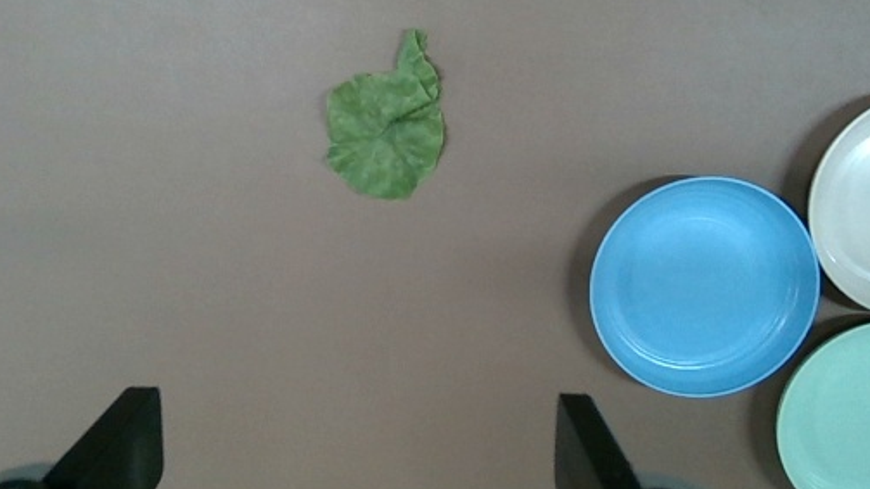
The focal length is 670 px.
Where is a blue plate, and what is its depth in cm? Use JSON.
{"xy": [704, 270], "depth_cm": 59.1}
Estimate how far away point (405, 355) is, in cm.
61.8
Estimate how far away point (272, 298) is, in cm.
61.5
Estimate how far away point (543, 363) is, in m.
0.614
